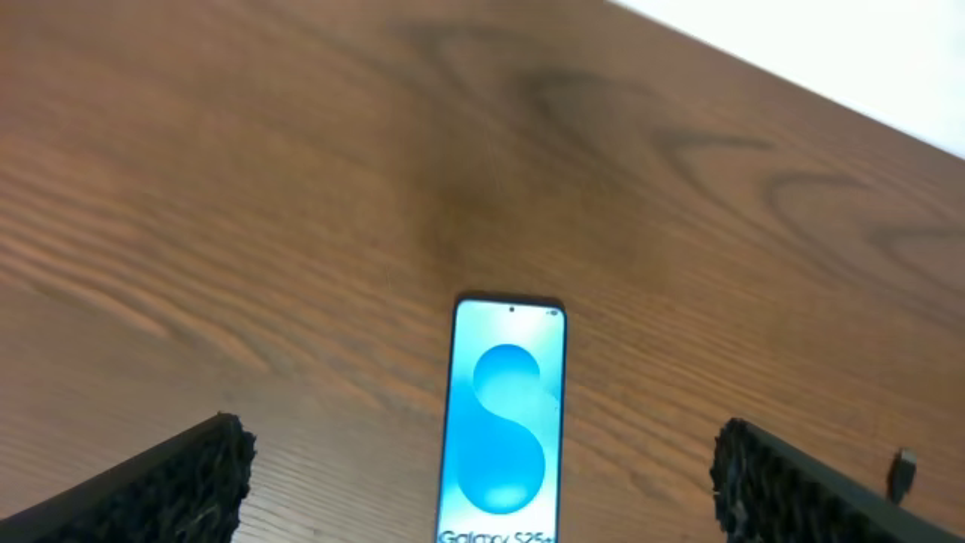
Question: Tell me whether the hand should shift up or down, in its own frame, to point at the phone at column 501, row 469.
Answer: It's down in the gripper's frame.

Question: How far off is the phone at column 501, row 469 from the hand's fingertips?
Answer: About 0.222 m straight-line.

